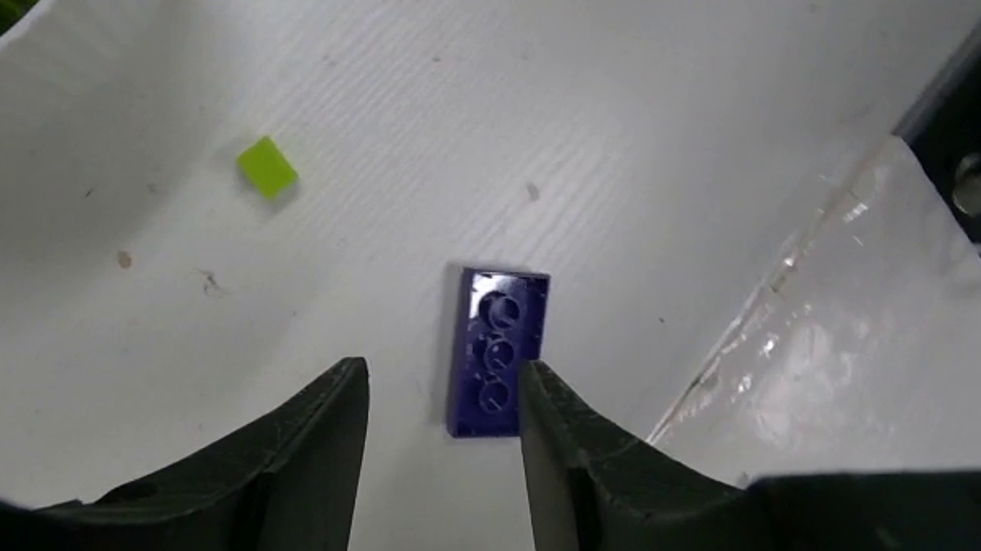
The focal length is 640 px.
From the fingertips, the distance to the purple brick at pixel x=501, y=317 comes to 9.2 cm.
The gap from the gripper tips to the small green brick at pixel x=266, y=168 is around 9.3 cm.
